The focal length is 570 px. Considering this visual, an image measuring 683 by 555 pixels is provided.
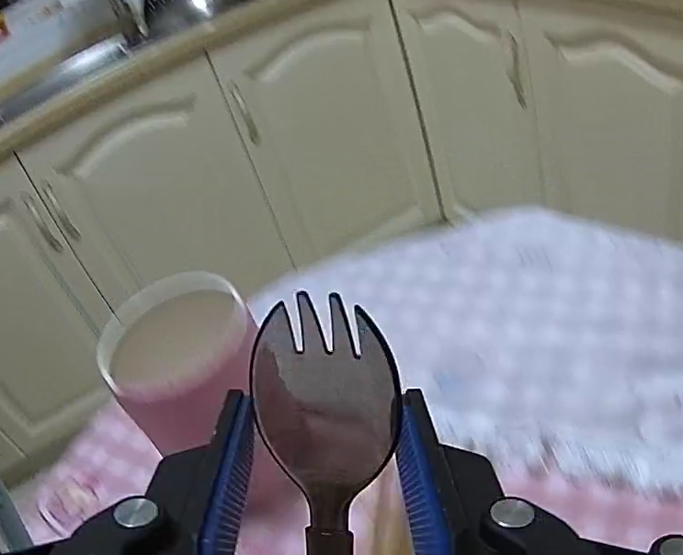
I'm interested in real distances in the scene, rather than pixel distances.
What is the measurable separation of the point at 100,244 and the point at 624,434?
1.085 meters

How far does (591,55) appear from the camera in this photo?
0.764 m

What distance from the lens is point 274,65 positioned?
3.679 ft

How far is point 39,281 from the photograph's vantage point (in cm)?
108.2

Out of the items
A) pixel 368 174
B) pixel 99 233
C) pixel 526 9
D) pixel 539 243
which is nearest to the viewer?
pixel 539 243

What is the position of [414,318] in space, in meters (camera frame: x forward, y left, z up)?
(0.381, -0.049, -0.027)

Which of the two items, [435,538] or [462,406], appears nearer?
[435,538]

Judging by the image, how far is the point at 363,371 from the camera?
123mm

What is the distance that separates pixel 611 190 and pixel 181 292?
2.698 feet

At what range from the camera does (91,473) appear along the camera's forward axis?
0.350 m

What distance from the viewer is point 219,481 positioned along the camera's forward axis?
8.9cm

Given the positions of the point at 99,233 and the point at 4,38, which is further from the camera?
the point at 4,38

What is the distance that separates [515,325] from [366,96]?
1.014 meters

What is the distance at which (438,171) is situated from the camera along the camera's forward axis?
1437mm

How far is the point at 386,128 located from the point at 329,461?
1.278 meters

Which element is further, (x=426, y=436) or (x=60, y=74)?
(x=60, y=74)

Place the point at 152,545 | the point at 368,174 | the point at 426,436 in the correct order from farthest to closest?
1. the point at 368,174
2. the point at 426,436
3. the point at 152,545

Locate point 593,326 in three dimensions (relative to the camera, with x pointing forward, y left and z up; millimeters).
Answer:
(328, -156, -31)

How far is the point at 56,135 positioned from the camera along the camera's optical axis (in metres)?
0.973

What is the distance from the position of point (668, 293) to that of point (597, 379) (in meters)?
0.086

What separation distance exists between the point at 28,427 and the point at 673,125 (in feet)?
4.861

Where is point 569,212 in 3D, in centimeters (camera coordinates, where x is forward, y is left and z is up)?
(103.3, -44.1, 12.4)

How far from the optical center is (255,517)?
298 millimetres
